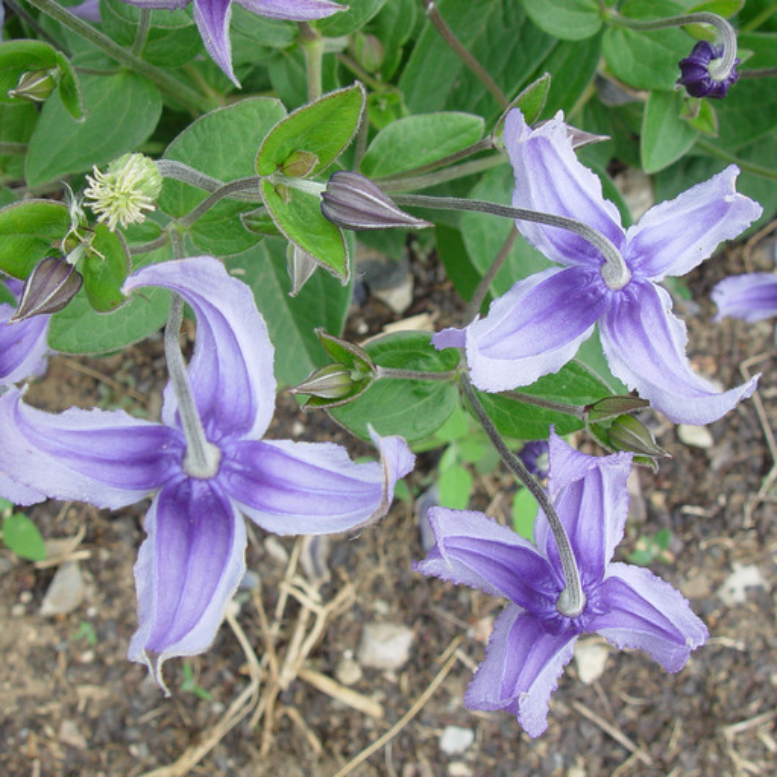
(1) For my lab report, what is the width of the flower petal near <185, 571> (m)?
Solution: Around 0.022m across.
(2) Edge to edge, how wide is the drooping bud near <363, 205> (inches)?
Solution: Around 0.4in across.
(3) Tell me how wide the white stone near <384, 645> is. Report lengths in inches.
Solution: I'd say 0.7in.
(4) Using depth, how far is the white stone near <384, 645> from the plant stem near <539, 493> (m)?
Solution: 0.218m
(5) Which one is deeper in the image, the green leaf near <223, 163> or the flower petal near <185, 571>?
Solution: the green leaf
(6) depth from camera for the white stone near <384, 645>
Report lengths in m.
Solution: 0.520m from the camera.
